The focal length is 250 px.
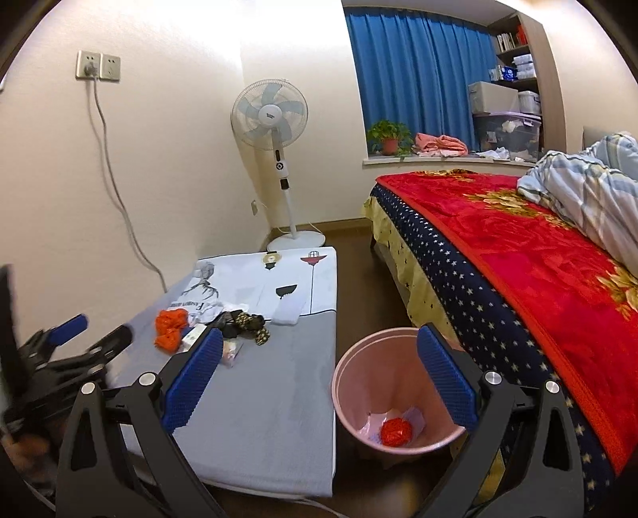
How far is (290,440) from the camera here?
26.7 cm

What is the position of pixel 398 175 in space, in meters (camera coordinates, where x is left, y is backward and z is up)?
(-0.391, -1.122, 0.425)

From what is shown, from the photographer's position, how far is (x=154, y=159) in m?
0.575

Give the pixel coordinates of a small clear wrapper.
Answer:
[231,353]

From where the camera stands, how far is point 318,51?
1.247 metres

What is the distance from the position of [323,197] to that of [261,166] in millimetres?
503

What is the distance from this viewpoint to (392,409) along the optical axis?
20.90 inches

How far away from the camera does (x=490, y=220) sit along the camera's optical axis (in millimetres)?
477

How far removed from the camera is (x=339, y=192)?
172.9cm

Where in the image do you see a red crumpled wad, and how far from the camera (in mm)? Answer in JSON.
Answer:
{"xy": [396, 432], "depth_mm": 452}

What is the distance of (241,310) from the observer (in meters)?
0.528

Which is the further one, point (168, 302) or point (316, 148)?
point (316, 148)

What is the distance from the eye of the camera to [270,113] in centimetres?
114.4

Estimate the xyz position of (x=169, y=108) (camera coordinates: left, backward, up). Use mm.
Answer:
(523, -612, 537)

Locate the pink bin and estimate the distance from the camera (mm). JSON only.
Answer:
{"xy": [351, 403], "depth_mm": 436}

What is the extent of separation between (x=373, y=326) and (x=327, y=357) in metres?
0.621

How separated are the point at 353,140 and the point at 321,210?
570 mm

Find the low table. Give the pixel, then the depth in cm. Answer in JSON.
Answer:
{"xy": [279, 418], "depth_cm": 30.2}

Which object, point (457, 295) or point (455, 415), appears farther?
point (457, 295)

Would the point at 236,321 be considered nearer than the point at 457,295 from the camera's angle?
No

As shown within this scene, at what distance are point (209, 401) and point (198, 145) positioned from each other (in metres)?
0.925
